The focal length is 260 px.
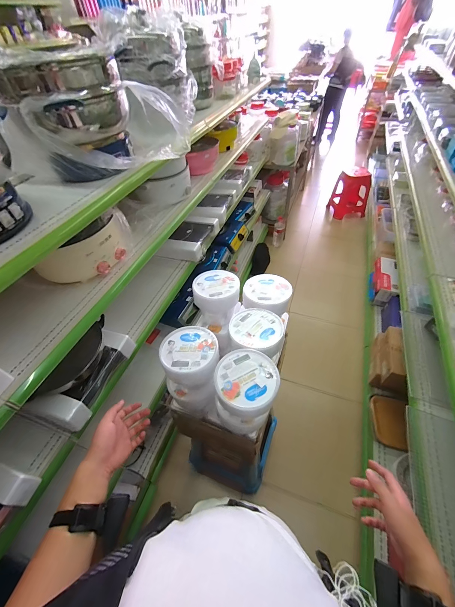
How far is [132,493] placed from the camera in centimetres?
117.4

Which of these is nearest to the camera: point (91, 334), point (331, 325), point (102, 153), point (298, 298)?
point (102, 153)

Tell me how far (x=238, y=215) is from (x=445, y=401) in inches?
65.35

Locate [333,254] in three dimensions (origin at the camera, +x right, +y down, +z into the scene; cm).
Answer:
(108.8, -50.2, 264.6)

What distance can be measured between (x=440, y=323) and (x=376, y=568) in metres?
0.976

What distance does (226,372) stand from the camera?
1.979 feet

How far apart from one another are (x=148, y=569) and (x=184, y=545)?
2.37 inches

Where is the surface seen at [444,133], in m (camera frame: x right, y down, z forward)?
(1.314, -1.029, 1.550)

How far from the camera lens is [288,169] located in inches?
95.04

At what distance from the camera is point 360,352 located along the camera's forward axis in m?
1.838

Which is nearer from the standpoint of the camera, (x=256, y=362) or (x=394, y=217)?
(x=256, y=362)

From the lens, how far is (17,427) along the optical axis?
2.435 ft

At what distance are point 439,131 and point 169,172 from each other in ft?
5.815

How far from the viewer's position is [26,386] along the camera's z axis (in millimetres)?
625

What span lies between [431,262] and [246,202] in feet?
4.557

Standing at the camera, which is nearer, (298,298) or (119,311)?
(119,311)

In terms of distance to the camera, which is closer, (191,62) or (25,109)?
(25,109)

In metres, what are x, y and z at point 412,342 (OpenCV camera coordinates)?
(0.937, 0.197, 1.301)

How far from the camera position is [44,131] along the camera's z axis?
24.61 inches

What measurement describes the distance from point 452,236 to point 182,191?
1.449 metres

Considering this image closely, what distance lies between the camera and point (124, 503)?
0.465 m

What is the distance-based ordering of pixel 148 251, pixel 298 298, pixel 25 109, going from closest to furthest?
pixel 25 109 < pixel 148 251 < pixel 298 298

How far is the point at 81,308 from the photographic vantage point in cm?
77.2
